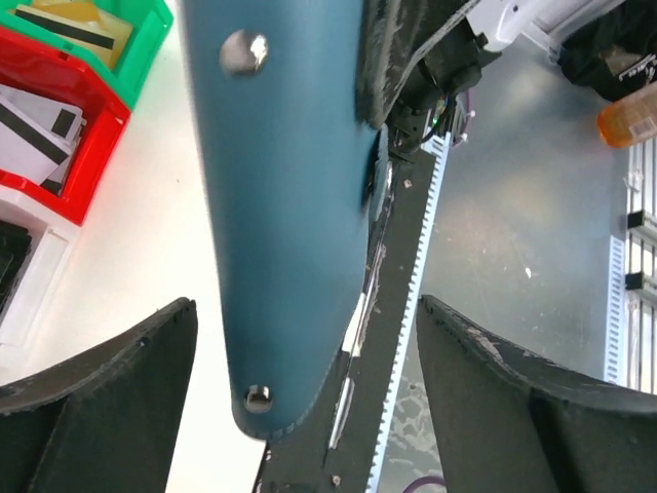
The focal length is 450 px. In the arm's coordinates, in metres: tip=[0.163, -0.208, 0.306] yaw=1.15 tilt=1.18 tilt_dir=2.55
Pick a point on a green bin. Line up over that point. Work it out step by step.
Green bin: at (151, 38)
Going straight down, the gripper lands at: (189, 346)
Error right in the picture: about -0.060 m
Error up in the picture: about 0.293 m
Picture right, in the arm's axes = (cos(yaw), sin(yaw)) = (cos(1.15), sin(1.15)) = (0.408, 0.913)
Picture up, in the arm's axes = (-sin(yaw), cos(yaw)) = (-0.913, 0.408)
Move = error right * picture right + error up * picture up = -0.060 * (0.408, 0.913) + 0.293 * (-0.913, 0.408) = (-0.292, 0.065) m
Target = tip + move = (0.163, -0.208) + (-0.292, 0.065) = (-0.129, -0.143) m
Distance to move = sqrt((-0.292)^2 + 0.065^2) = 0.299 m
Lined up already (within 0.02 m)? 0.299 >= 0.02, so no
